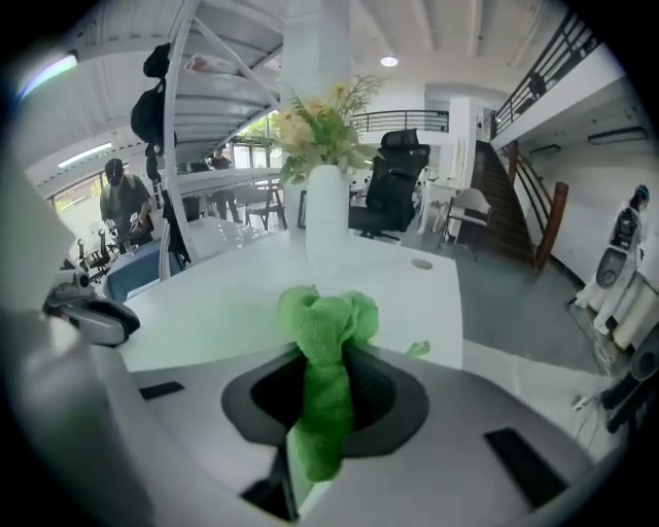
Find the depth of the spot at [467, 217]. 146.8 cm
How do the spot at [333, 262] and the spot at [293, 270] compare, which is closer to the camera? the spot at [333, 262]
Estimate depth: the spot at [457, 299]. 24.1 cm
